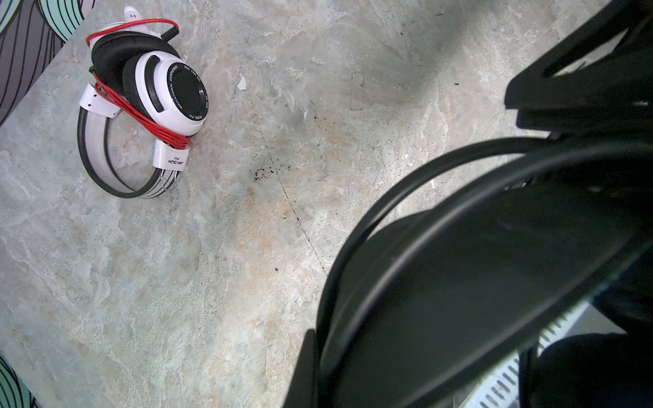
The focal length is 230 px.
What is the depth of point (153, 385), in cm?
33.6
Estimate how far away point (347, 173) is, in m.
0.332
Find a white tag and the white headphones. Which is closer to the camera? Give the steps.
White tag: pixel (171, 157), depth ≈ 31.1 cm
White headphones: pixel (139, 70), depth ≈ 26.7 cm
Compare the depths: 26.7 < 31.1
Answer: white headphones
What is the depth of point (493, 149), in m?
0.077
